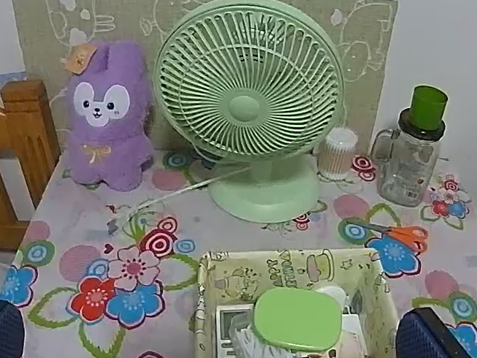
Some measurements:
To get to the green lid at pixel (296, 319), must the green cap at pixel (426, 108) move right or left in the picture?
(A) left (B) right
(A) left
Destination is the purple plush rabbit. Moving the green lid there: closer to the camera or farther from the camera?
(A) farther (B) closer
(A) farther
Suppose the fingers open to 280 mm. Is the purple plush rabbit narrow enough to slip between them?
(A) No (B) Yes
(B) Yes
Which direction, right or left, gets the purple plush rabbit over to the green cap at pixel (426, 108)?
(A) right (B) left
(A) right
